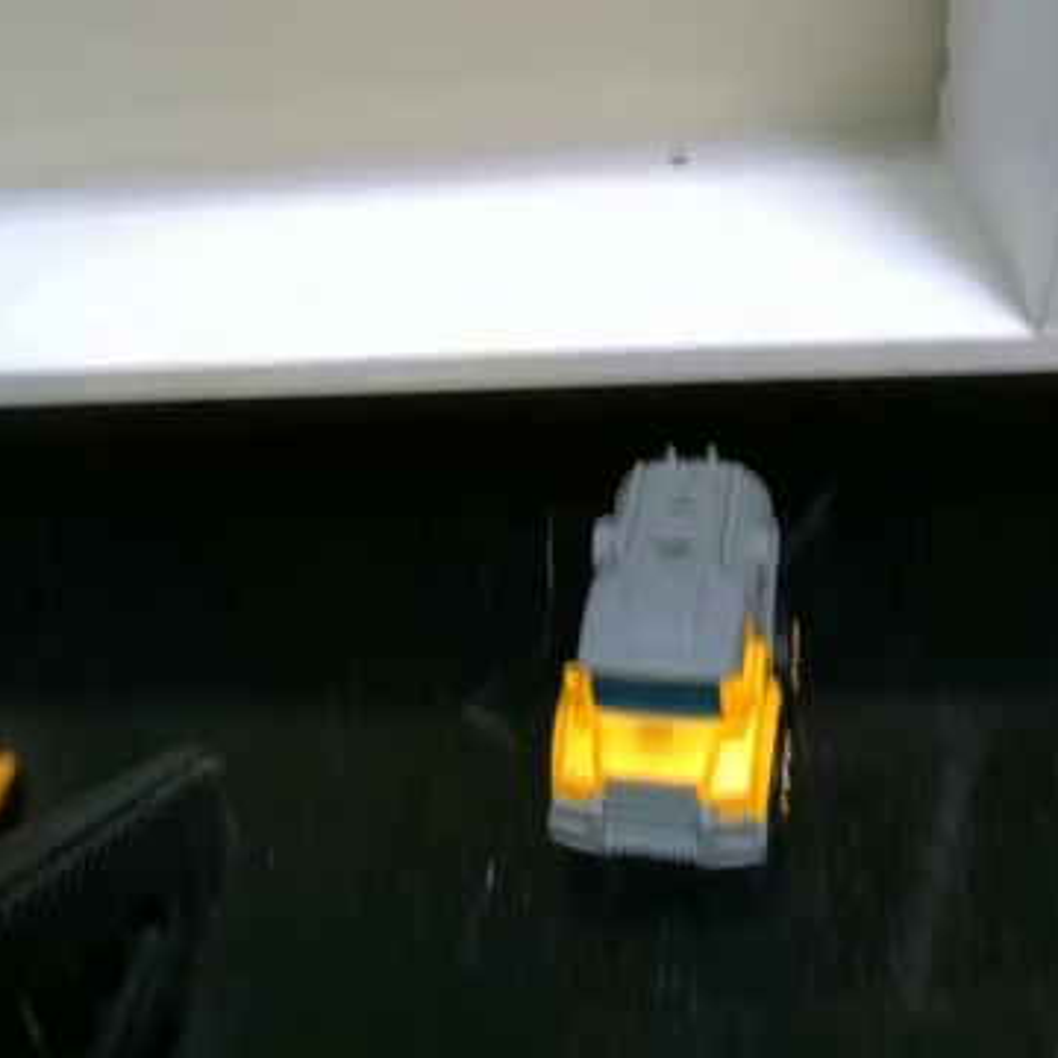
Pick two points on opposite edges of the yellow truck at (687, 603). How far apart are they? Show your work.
True size ≈ 11.7 cm
Edge pixels: (662, 860), (702, 460)
Size in pixels = √((702 − 662)² + (860 − 460)²) = 402 px
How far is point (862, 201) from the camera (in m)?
0.364
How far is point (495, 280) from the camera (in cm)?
33.4
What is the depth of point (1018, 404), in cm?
43.2
